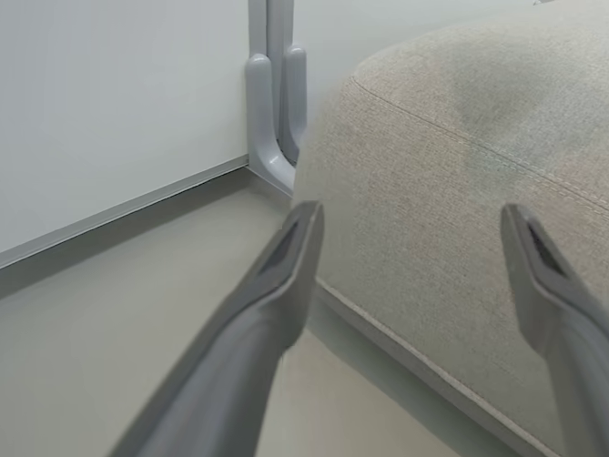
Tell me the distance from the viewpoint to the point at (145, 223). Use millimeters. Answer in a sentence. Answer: The camera is separated from the point at (145, 223) by 707 millimeters.
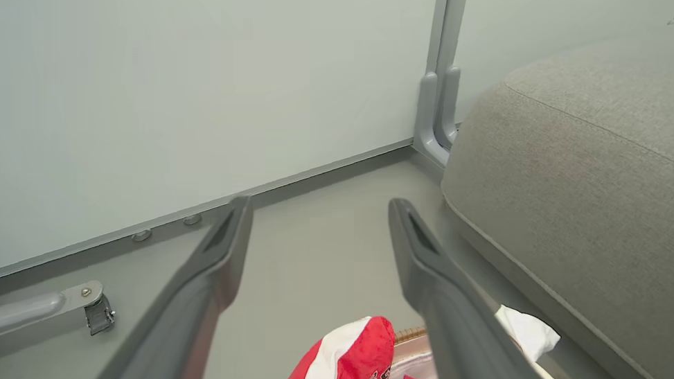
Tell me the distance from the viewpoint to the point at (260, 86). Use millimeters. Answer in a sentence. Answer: The camera is separated from the point at (260, 86) by 585 millimeters.
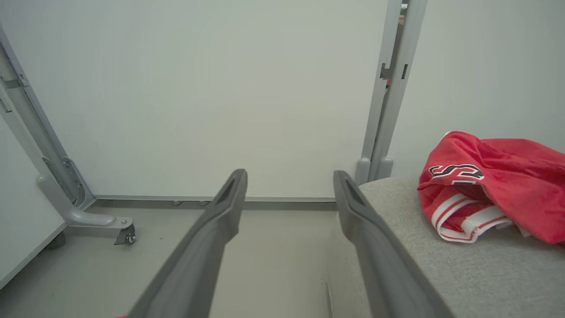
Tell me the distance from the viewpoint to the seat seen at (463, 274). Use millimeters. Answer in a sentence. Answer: The camera is separated from the seat seen at (463, 274) by 221 millimeters.
